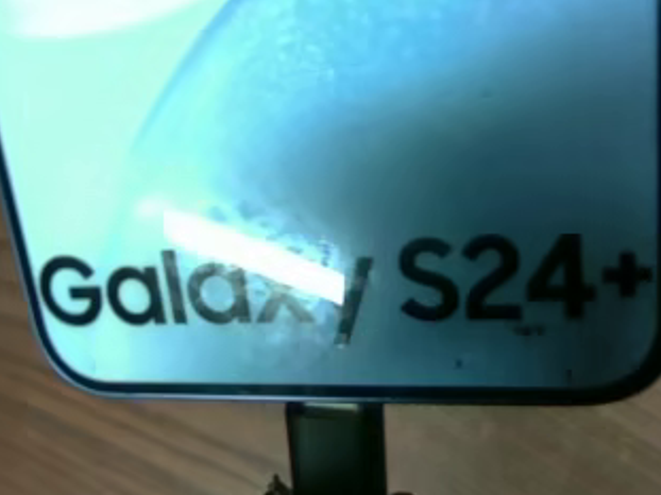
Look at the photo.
depth offset point x=90, y=402 relative to point x=400, y=258: 200 mm
distance from camera to point x=296, y=328: 77 mm
estimated depth of point x=304, y=417: 82 mm
point x=18, y=402 camera depth: 283 mm
point x=339, y=340 depth value: 76 mm
point x=353, y=279 distance from lens: 74 mm
3D distance between point x=353, y=279 and point x=18, y=402: 253 mm
d(point x=296, y=328, point x=400, y=258): 14 mm
